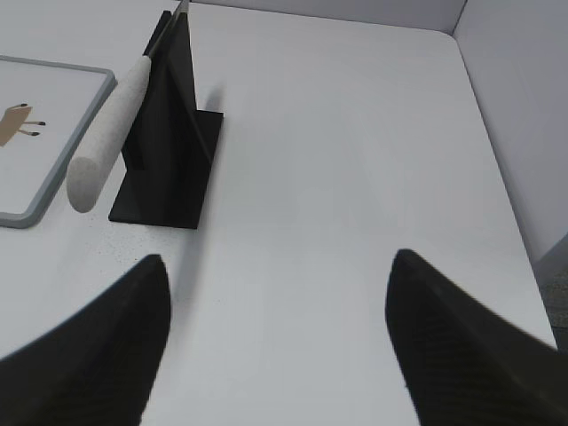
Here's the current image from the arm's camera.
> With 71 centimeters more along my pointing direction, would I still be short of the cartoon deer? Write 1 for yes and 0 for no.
0
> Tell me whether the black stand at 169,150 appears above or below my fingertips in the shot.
above
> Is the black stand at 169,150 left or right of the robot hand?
left
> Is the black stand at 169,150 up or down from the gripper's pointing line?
down
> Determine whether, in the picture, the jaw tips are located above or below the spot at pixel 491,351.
above
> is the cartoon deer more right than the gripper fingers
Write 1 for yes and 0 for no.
0
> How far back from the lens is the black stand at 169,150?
around 37.6 centimeters
